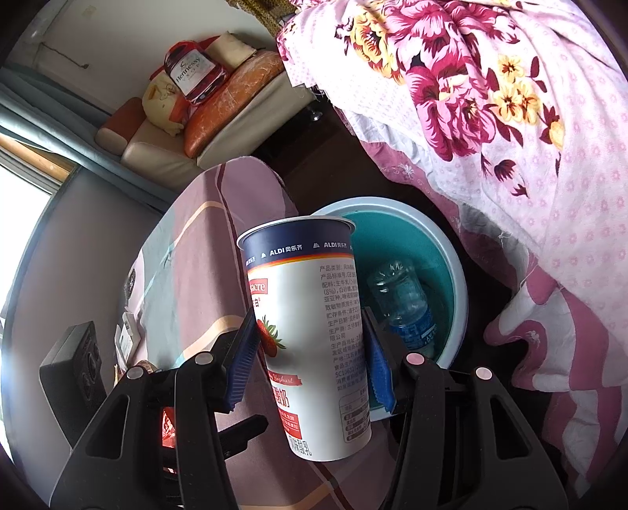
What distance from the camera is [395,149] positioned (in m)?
0.416

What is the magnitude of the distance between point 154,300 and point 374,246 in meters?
0.385

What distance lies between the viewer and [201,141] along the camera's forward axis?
0.941 m

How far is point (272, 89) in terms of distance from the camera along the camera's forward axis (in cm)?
86.2

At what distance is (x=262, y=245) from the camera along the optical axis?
0.096 m

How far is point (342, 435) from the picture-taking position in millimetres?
81

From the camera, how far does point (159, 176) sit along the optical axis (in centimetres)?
95.5

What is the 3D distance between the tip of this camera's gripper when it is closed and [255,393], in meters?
0.130

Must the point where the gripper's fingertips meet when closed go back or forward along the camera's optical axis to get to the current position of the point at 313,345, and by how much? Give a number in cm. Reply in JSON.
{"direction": "back", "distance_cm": 4.2}

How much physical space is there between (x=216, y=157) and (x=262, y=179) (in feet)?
2.185

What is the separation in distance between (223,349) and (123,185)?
4.002 ft

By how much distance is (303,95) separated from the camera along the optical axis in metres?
0.949

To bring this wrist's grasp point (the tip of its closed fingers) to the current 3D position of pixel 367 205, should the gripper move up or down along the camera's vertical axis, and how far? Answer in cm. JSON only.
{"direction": "up", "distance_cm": 8.8}

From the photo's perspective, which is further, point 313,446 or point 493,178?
point 493,178

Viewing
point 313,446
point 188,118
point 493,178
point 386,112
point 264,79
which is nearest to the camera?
point 313,446

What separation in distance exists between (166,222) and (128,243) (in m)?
0.661

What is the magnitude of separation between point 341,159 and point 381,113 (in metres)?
0.697

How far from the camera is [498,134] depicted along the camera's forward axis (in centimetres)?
11.5

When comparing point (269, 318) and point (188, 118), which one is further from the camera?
point (188, 118)

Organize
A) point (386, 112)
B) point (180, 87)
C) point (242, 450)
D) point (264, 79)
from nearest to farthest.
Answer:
point (242, 450) → point (386, 112) → point (264, 79) → point (180, 87)

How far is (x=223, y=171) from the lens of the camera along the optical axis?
1.481 ft

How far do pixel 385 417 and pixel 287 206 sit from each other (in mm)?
452

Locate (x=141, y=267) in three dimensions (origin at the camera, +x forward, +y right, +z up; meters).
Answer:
(0.483, -0.411, -0.034)

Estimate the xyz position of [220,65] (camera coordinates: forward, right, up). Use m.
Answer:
(0.932, -0.477, 1.002)

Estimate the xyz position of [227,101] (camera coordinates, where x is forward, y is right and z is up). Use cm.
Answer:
(88.2, -37.1, 68.2)

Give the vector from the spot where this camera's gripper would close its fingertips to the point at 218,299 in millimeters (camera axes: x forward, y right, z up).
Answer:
(127, -105, -16)

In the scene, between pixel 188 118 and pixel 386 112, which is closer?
pixel 386 112
